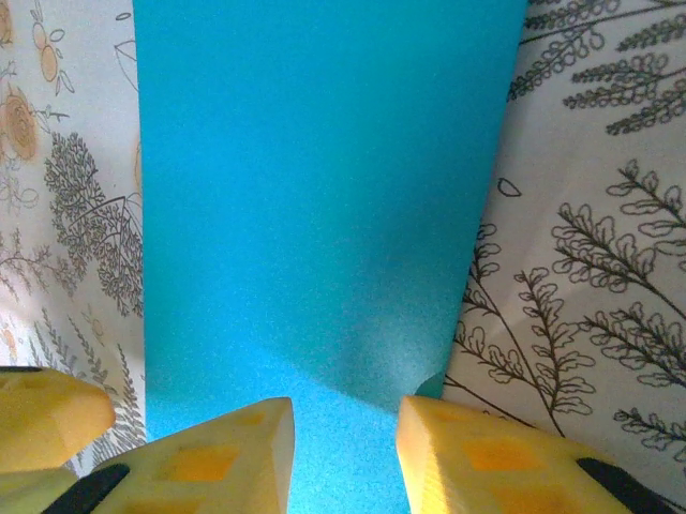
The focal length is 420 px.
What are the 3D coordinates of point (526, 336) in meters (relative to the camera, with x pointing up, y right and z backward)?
(-0.014, 0.032, -0.074)

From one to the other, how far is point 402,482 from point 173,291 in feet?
0.273

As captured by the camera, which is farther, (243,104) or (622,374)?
(243,104)

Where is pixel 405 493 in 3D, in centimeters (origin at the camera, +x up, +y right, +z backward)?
(-5.4, 1.4, -9.4)

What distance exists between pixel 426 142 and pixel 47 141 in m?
0.161

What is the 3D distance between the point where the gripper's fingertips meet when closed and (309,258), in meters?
0.036

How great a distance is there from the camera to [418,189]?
0.076 m

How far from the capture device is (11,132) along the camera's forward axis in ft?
0.594

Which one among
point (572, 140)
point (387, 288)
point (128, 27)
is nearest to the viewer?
point (572, 140)

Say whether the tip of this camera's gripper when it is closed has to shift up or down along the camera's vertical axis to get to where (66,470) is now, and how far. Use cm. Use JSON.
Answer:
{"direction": "down", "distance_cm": 2.6}

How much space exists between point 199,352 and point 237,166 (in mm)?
60

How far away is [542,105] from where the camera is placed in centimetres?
6.4

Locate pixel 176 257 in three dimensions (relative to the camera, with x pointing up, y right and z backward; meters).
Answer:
(0.000, -0.049, -0.121)

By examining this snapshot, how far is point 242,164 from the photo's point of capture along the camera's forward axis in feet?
0.324

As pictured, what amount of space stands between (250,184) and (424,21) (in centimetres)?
5.1

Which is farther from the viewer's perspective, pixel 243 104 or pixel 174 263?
pixel 174 263

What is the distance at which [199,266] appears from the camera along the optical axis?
0.116m

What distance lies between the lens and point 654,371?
64mm

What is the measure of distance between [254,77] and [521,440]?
89 mm

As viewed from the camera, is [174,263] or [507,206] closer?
[507,206]

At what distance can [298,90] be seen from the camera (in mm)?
86

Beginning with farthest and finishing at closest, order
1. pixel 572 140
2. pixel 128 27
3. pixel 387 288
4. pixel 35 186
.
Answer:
pixel 35 186 > pixel 128 27 > pixel 387 288 > pixel 572 140

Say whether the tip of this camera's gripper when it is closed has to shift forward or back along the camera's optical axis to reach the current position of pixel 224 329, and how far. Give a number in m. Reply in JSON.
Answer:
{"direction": "forward", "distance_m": 0.023}

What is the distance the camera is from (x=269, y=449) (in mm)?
68

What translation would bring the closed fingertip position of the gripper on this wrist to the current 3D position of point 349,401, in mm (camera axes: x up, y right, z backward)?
(2, 0, -4)

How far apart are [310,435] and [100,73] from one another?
12.7 cm

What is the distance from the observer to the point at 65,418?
0.509 feet
